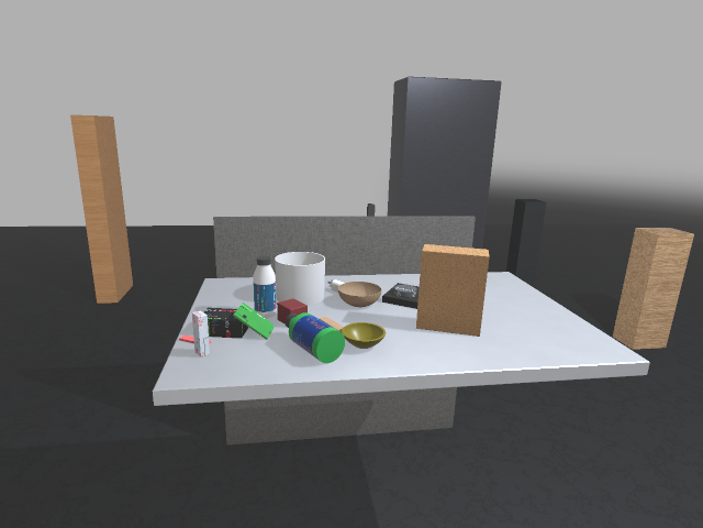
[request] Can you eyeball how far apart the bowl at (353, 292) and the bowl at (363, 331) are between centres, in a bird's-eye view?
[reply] ~22 cm
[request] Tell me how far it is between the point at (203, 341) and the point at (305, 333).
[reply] ~18 cm
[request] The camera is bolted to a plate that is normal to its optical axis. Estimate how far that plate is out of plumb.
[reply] ~17°
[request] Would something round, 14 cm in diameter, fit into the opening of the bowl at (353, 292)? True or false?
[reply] false
